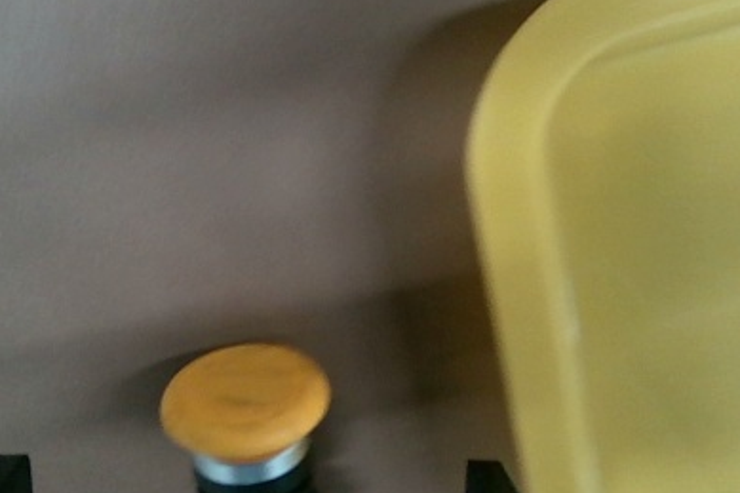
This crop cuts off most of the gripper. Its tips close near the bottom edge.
**How much lateral travel brings the tool tip in line with the yellow button near [250, 484]?**
left: 0.2 centimeters

